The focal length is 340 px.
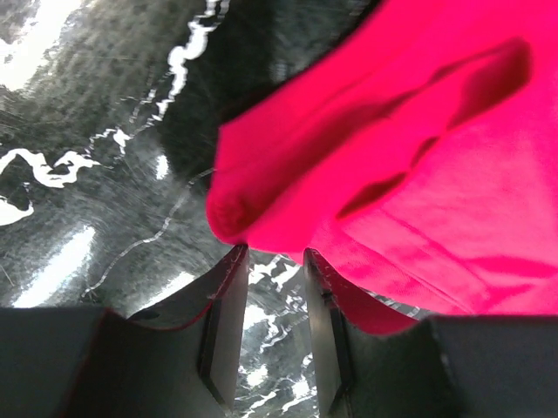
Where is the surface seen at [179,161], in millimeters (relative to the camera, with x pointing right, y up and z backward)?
(-41, 21, -138)

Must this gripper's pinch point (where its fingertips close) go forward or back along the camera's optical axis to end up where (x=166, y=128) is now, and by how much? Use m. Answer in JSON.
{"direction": "back", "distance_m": 0.020}

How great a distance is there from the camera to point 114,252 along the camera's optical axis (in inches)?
6.30

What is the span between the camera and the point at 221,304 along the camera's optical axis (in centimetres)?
9.3

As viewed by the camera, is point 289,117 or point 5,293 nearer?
point 289,117

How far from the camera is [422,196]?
16.2 cm

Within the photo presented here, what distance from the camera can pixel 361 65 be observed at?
0.404 feet

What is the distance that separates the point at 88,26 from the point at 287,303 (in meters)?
0.172

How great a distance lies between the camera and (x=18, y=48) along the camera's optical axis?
0.104 m

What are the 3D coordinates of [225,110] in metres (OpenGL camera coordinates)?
(-0.021, 0.039, -0.129)

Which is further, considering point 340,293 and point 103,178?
point 103,178

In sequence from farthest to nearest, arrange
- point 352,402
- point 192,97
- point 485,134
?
point 485,134
point 192,97
point 352,402

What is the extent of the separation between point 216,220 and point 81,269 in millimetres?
73

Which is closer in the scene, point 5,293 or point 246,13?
point 246,13

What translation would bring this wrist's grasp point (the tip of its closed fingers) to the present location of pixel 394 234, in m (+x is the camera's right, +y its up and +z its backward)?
(0.062, 0.008, -0.028)

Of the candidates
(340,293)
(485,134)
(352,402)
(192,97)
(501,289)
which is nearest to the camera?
(352,402)

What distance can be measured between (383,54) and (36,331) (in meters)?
0.127

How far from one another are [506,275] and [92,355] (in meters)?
0.254

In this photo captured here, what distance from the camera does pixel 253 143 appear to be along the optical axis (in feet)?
0.435

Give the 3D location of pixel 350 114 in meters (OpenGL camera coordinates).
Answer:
(0.028, 0.038, -0.133)

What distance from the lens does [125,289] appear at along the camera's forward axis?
6.96 inches

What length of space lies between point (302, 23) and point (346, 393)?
114 mm

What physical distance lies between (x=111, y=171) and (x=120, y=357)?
0.110 m

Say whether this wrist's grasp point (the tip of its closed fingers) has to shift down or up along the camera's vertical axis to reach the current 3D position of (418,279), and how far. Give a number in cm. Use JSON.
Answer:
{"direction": "down", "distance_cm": 2.1}

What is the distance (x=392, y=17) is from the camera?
11.4 cm

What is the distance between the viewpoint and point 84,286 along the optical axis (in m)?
0.170

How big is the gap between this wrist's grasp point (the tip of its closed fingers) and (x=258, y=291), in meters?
0.060
